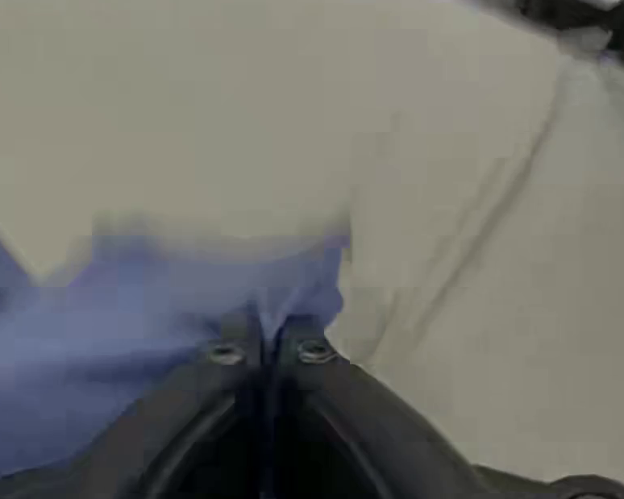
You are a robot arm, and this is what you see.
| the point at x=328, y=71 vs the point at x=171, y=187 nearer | the point at x=171, y=187 |
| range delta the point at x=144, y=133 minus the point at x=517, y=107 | -5.1 in |
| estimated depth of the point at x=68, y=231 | 11.3 in |
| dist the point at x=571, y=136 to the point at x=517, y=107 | 2.9 in |
